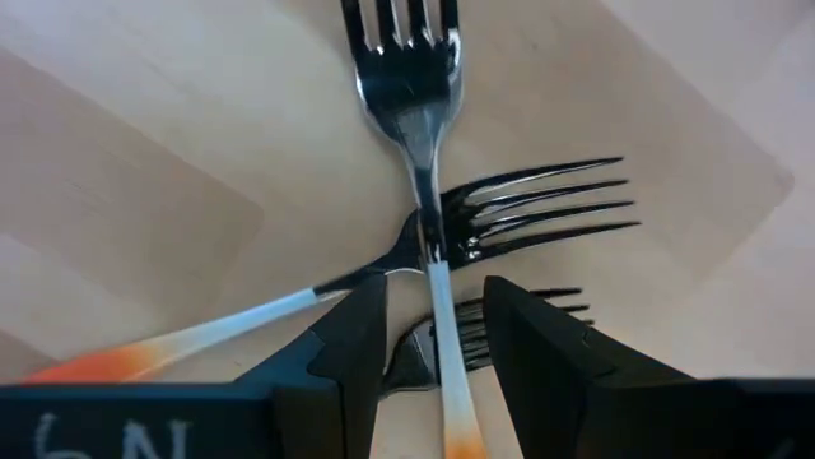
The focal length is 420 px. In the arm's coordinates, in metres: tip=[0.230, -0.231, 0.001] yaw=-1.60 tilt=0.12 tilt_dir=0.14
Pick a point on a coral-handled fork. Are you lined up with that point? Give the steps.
Coral-handled fork: at (434, 242)
Where the gripper would land: (446, 294)
Error right in the picture ≈ -0.003 m
Error up in the picture ≈ 0.015 m
Picture right, in the arm's axes = (cos(yaw), sin(yaw)) = (cos(-1.60), sin(-1.60)) = (-0.029, -1.000)
Picture up, in the arm's axes = (-sin(yaw), cos(yaw)) = (1.000, -0.029)
Move = error right × picture right + error up × picture up = -0.003 × (-0.029, -1.000) + 0.015 × (1.000, -0.029) = (0.015, 0.003) m
Goal = tip + move = (0.230, -0.231) + (0.015, 0.003) = (0.245, -0.228) m
Length of the move = √(0.015² + 0.003²) = 0.015 m
Lined up (within 0.02 m)? 0.015 < 0.02, so yes
